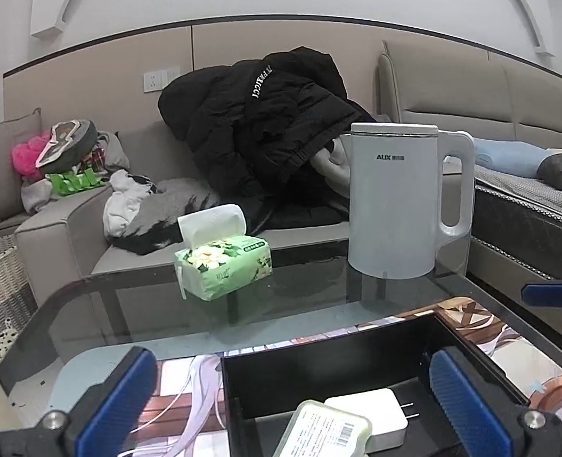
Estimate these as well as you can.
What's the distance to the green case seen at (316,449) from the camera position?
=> 7 inches
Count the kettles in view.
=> There is one kettle.
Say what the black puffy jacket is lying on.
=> The black puffy jacket is lying on the sofa.
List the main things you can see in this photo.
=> A glass table, a green tissue pack, a light grey kettle, a black box with small white items in it, a sofa with clothes piled on it, and a bed.
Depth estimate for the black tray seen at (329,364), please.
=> 9 inches
